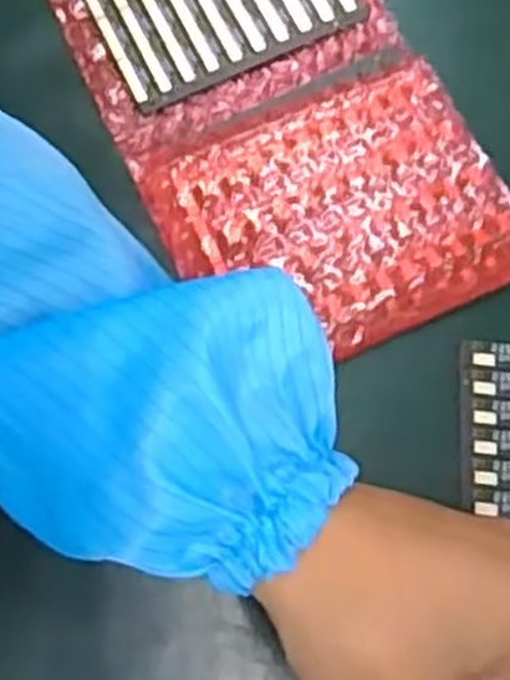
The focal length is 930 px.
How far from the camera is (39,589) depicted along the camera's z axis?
12.61 inches

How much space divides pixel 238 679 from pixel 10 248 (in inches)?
6.21

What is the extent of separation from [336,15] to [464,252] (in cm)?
10.5

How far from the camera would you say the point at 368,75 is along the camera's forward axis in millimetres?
351

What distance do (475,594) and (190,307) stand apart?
10.4cm

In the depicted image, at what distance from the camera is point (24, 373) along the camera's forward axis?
25.2 cm

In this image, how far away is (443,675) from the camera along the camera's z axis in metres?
0.26

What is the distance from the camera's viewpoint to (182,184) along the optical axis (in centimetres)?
33.3

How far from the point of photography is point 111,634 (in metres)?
0.32

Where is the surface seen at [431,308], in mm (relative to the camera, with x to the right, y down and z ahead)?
(61, -12, 338)

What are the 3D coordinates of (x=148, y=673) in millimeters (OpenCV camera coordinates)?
(-35, 107, 318)

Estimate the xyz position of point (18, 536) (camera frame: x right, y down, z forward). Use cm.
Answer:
(-8.1, 6.6, 32.3)

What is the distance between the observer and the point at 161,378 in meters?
0.24

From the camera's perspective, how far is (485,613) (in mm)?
258

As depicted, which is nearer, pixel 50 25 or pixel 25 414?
pixel 25 414

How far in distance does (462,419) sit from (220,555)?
120 mm

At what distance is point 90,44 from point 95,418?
0.554ft

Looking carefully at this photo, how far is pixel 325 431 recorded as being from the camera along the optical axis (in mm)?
277

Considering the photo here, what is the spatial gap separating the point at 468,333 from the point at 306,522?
4.73 inches

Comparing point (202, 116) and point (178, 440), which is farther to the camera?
point (202, 116)

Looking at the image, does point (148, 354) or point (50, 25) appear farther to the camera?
point (50, 25)
